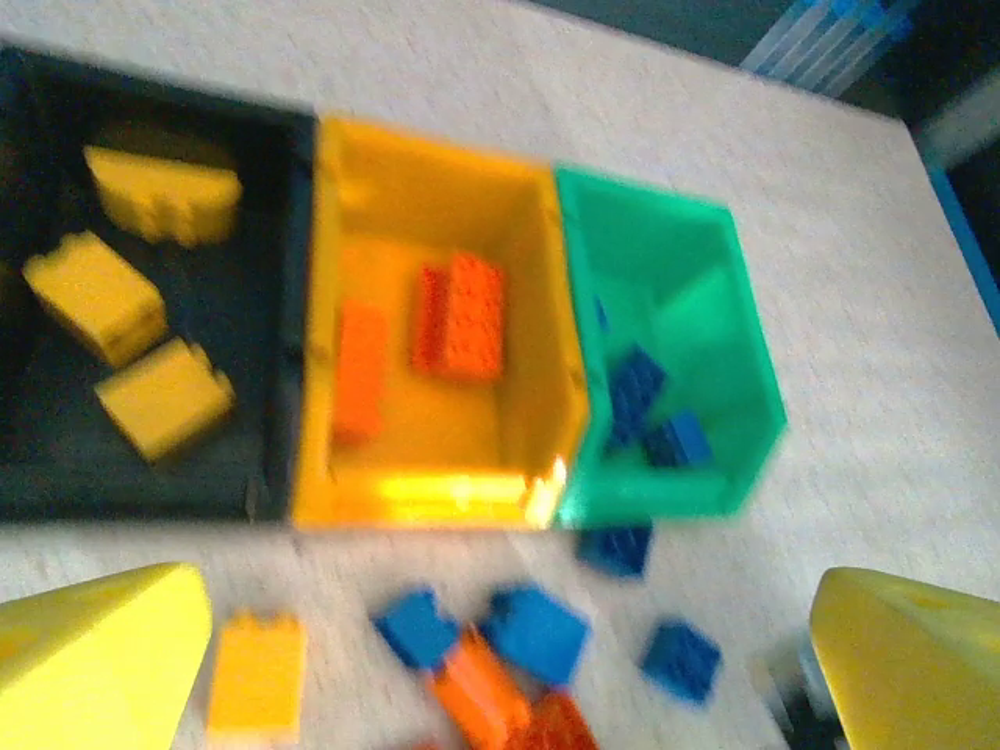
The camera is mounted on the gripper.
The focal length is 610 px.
1. Panning which way, left or right, would bring the green bin at column 657, row 492 through the centre of the view before it exits?
A: left B: right
B
2. Looking at a transparency of this image from its reverse side, is the green bin at column 657, row 492 to the right or left?
A: left B: right
A
